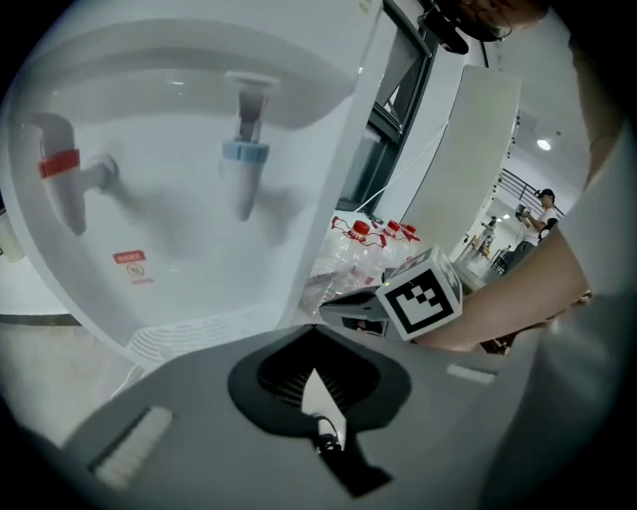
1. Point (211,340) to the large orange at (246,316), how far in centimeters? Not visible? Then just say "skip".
skip
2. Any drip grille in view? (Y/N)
Y
